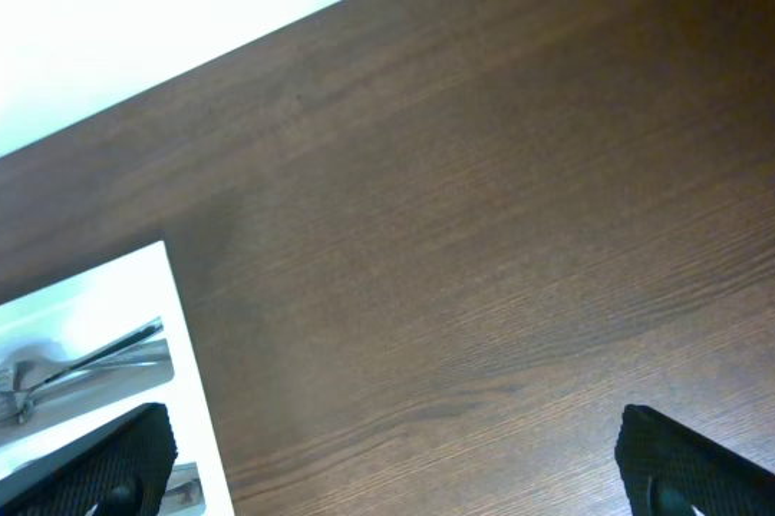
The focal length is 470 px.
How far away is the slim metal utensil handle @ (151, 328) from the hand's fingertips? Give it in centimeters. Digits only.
38.6
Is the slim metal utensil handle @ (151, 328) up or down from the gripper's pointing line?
down
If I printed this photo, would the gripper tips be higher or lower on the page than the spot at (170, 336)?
lower
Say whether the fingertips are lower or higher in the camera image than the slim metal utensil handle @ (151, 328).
lower
